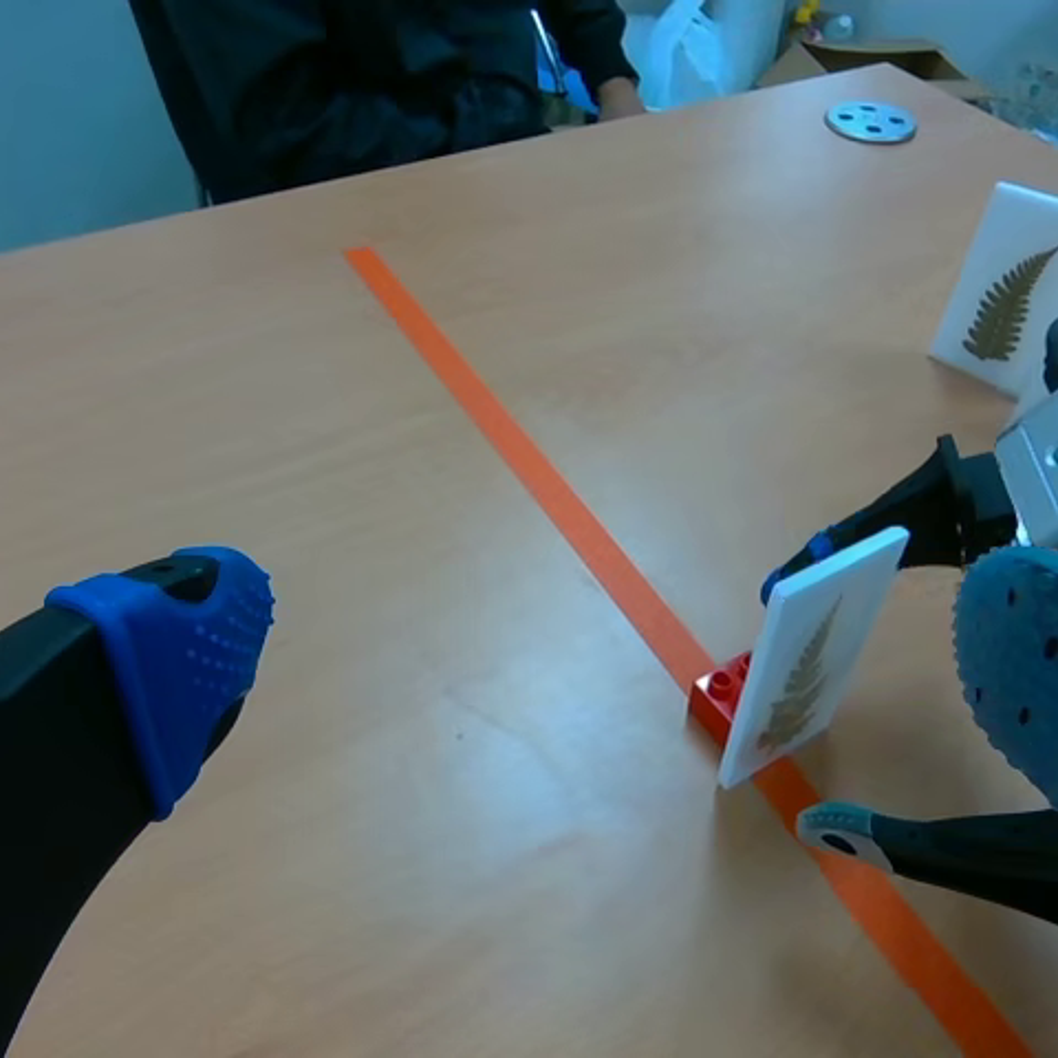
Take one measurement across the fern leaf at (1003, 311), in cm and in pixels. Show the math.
Physical size ≈ 6.0 cm
Edge pixels: (982, 358), (1029, 255)
Size in pixels = sqrt((1029 - 982)^2 + (358 - 255)^2) = 113 px
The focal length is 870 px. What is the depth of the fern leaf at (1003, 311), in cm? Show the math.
Distance from the camera = focal length * physical size / size in pixels = 870 * 6.0 / 113 = 46.2 cm
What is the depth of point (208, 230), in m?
0.565
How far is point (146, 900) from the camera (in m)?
0.297
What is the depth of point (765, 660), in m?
0.271
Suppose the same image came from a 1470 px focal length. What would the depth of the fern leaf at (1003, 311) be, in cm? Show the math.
Distance from the camera = focal length * physical size / size in pixels = 1470 * 6.0 / 113 = 78.1 cm
